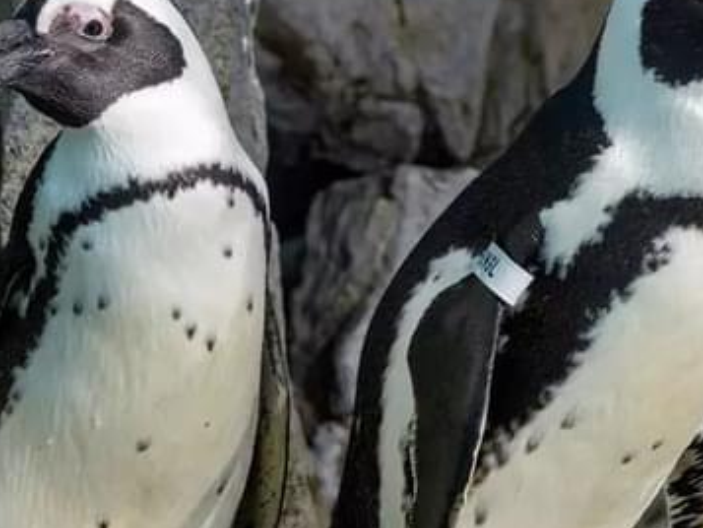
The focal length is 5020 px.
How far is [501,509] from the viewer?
229 inches

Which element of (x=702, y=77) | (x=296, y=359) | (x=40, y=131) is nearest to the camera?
(x=702, y=77)

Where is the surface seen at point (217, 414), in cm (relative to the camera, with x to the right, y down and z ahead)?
(-16, 18, 611)

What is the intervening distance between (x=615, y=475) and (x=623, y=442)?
0.26 feet

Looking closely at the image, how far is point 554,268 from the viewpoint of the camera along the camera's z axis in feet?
18.6

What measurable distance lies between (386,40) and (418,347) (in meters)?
3.19

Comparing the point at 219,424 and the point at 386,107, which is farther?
the point at 386,107

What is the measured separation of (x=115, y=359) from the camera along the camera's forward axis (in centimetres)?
592

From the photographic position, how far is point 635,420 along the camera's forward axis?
5.73 meters

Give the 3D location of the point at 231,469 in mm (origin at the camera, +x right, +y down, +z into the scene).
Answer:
(-151, 259, 6331)

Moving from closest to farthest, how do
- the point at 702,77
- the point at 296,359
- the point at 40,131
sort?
the point at 702,77 → the point at 40,131 → the point at 296,359

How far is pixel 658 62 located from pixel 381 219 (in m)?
3.11

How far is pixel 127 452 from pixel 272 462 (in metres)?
0.67

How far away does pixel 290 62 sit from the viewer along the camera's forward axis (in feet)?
29.1

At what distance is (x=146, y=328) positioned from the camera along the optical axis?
19.3ft

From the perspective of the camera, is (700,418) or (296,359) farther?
(296,359)

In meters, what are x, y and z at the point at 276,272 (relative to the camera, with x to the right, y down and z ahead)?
(-0.11, 0.01, 7.61)

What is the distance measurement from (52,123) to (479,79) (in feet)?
5.92

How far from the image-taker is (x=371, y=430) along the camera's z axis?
6.06 meters

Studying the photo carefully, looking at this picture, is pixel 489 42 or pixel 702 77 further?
pixel 489 42

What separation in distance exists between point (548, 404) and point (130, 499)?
68 centimetres

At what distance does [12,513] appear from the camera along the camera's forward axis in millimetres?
6154

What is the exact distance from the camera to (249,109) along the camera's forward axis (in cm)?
775
